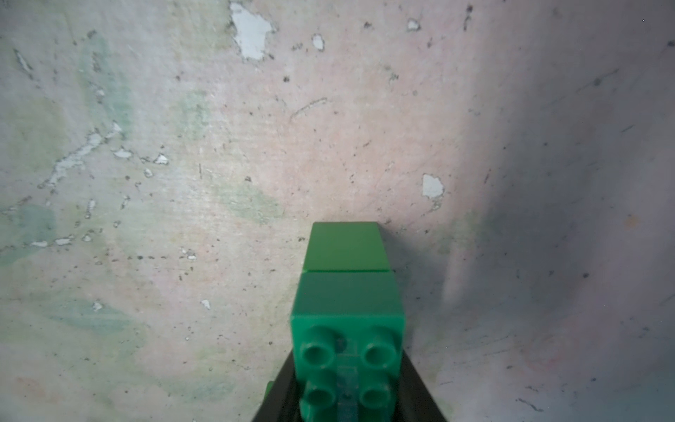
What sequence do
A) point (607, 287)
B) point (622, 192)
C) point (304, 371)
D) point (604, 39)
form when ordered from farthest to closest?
point (607, 287), point (622, 192), point (604, 39), point (304, 371)

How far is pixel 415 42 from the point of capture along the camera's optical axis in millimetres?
91

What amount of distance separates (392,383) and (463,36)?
116 millimetres

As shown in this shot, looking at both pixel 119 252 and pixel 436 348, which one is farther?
pixel 436 348

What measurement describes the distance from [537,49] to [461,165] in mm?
47

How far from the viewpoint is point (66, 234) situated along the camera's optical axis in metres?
0.12

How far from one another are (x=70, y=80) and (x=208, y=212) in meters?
0.07

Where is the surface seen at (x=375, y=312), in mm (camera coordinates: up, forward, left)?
(-24, 65, -10)

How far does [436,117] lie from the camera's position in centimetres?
10.1

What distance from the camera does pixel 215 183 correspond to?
0.11 m

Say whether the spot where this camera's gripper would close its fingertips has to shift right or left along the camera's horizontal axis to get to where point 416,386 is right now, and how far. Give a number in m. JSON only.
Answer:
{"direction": "right", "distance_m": 0.022}

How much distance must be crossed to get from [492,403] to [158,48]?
273mm

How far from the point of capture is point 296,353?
0.222 ft

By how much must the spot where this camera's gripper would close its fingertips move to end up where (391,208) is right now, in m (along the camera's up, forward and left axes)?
(0.055, 0.021, -0.024)

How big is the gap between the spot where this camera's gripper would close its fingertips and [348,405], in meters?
0.02

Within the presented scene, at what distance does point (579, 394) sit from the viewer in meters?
0.17

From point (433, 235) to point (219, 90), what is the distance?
11.5 cm

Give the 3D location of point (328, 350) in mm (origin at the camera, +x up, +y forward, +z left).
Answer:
(-33, 63, 3)

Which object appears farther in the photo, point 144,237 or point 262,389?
point 262,389

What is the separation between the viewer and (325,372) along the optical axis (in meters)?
0.07

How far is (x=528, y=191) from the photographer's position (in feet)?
0.37

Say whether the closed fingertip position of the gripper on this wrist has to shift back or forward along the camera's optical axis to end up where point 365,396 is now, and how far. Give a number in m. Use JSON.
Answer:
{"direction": "back", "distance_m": 0.025}

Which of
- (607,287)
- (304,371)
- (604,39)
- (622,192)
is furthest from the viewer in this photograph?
(607,287)

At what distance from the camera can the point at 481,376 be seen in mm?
163

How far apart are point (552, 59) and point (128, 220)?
19.9cm

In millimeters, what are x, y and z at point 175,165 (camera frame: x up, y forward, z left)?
(22, 107, 75)

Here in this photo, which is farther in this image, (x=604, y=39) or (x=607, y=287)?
(x=607, y=287)
